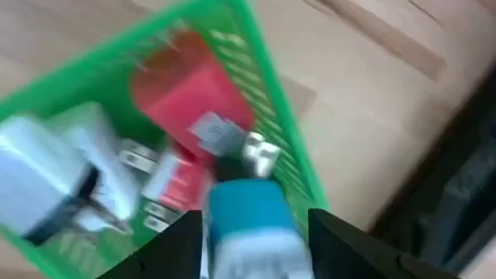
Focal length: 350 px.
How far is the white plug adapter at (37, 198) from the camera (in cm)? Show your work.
Physical size ≈ 3.2 cm
Opposite edges: (10, 230), (77, 152)
Apparent size = √((77 − 10)² + (230 − 152)²) = 103 px
Distance from the camera = focal length × physical size / apparent size = 350 × 3.2 / 103 = 10.9 cm
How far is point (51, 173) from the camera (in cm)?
10.9
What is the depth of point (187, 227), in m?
0.09
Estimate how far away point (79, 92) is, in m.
0.15
